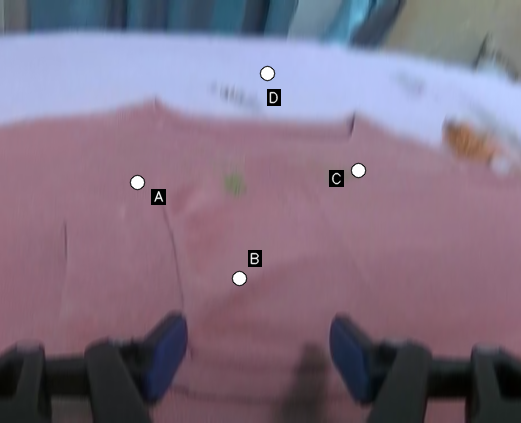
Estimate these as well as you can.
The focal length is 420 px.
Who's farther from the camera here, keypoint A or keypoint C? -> Keypoint C
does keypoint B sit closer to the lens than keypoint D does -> Yes
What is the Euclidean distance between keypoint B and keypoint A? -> 9.1 centimeters
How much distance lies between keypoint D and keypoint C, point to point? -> 17.9 centimeters
